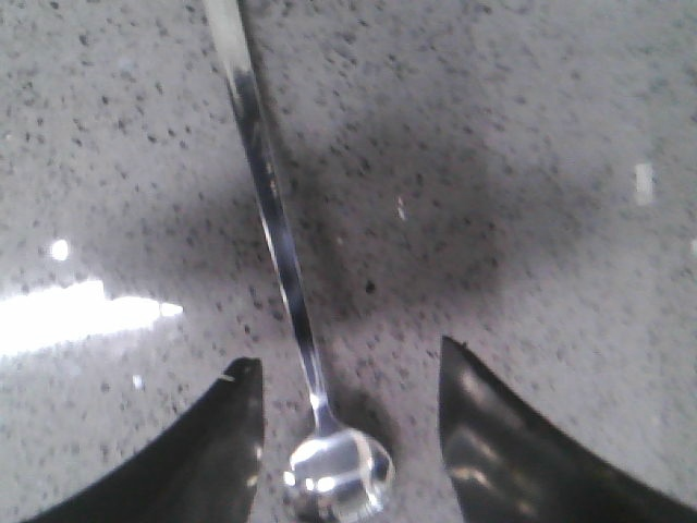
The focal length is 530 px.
- Tell me how far into the scene the spot at (614, 135) sits, measured from the camera. (in centimetres)
- 17.4 cm
- Tell me how far into the scene the spot at (514, 263) sits, measured from the camera. (in centimetres)
- 17.6 cm
- Tell me how far into the scene the spot at (266, 172) sits, measured from the camera. (in centimetres)
- 15.4 cm
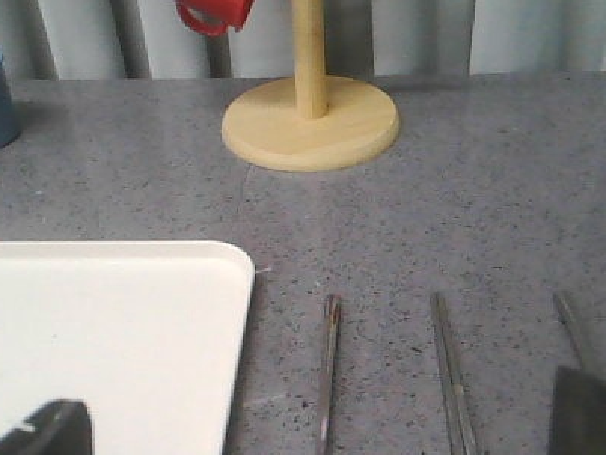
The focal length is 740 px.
- Tell me how far into the scene the spot at (193, 449) sits, measured from the camera. (in centimetres)
- 36.2 cm
- Tell me how far into the scene the spot at (341, 271) sits, measured from the camera. (in centimetres)
- 46.9 cm
- Tell me how far into the scene the spot at (449, 151) sits, measured from the camera. (in centimetres)
- 58.1 cm
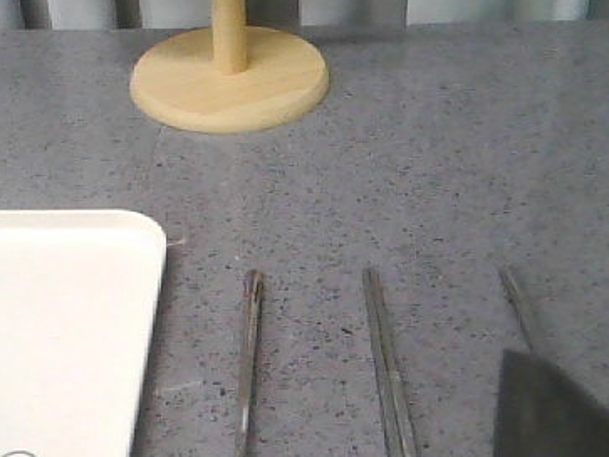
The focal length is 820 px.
- Tell me how far into the scene the spot at (410, 244) sits, measured from the camera. (in centimetres)
- 47.1 cm
- Tell me how far into the scene the spot at (286, 5) sits, measured from the camera. (in centimetres)
- 70.9 cm
- Tell me how far into the scene the spot at (301, 318) sits, measured from the camera. (in centimetres)
- 42.3 cm
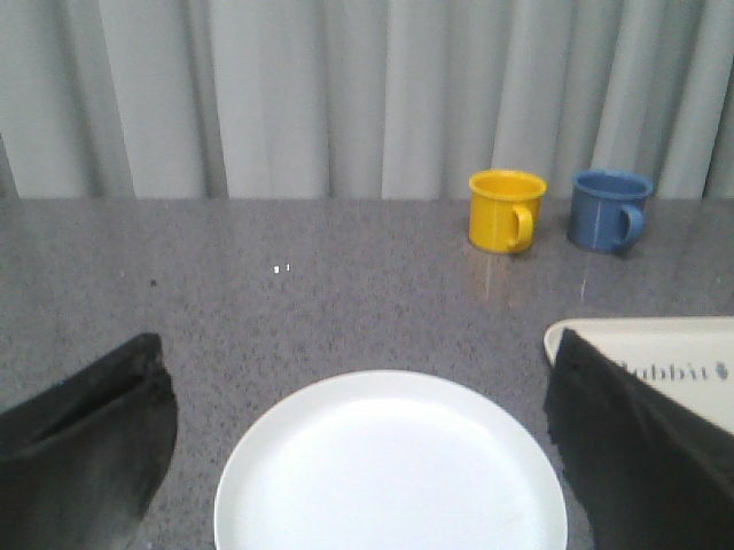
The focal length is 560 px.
- Tell me how far into the scene the spot at (240, 354) sits, measured from the camera. (in centimetres)
- 44.6 cm
- Tell me how far into the scene the spot at (192, 135) sits, measured from the camera. (in centimetres)
- 69.2 cm
- Tell me how far into the scene the spot at (588, 115) sits, measured from the camera. (in centimetres)
- 68.6 cm
